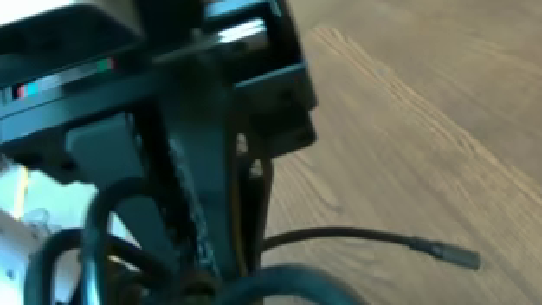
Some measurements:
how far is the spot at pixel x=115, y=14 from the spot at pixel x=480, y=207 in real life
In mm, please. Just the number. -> 454
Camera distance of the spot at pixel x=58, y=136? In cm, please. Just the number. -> 18.1
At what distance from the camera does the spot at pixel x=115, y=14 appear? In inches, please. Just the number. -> 5.3
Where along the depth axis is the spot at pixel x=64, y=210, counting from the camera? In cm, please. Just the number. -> 280.7
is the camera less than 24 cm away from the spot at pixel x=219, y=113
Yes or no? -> yes
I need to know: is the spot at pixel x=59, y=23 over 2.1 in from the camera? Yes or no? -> yes
